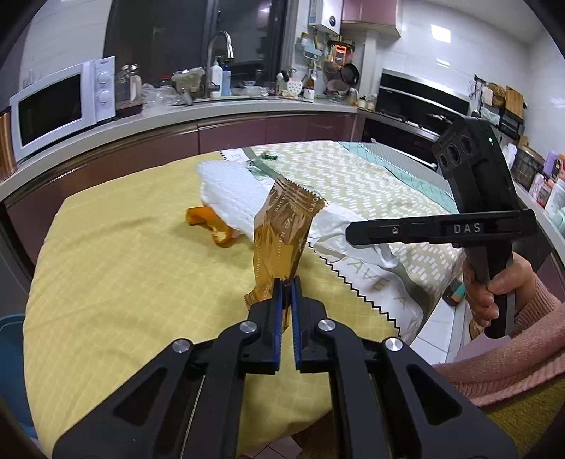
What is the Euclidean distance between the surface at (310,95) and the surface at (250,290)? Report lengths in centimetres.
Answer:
189.3
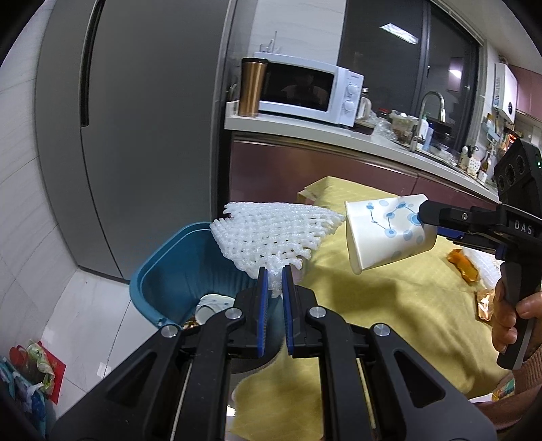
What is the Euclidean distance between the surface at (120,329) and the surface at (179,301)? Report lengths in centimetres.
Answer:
74.7
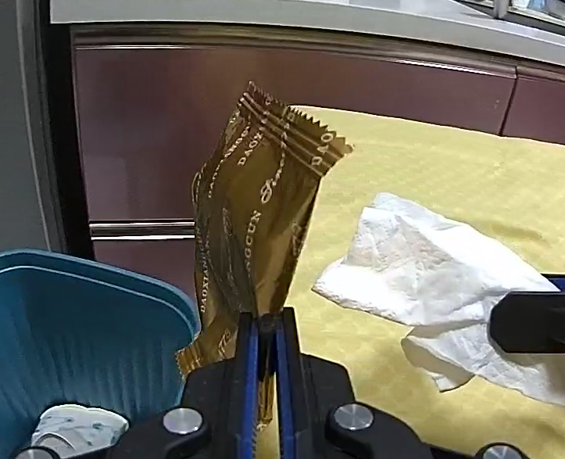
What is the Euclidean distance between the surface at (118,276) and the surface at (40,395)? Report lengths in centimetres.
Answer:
17.7
